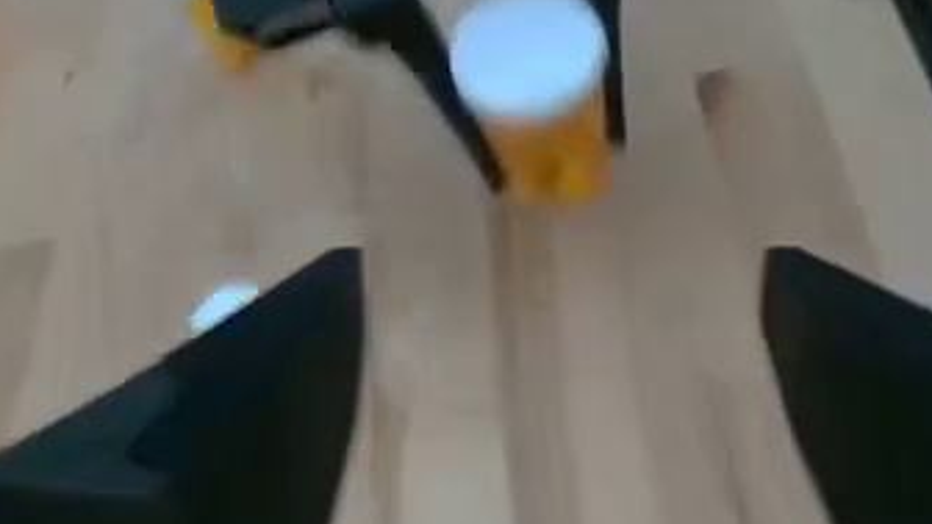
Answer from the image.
The held bottle at (539, 95) is located 6 in from the end effector's fingertips.
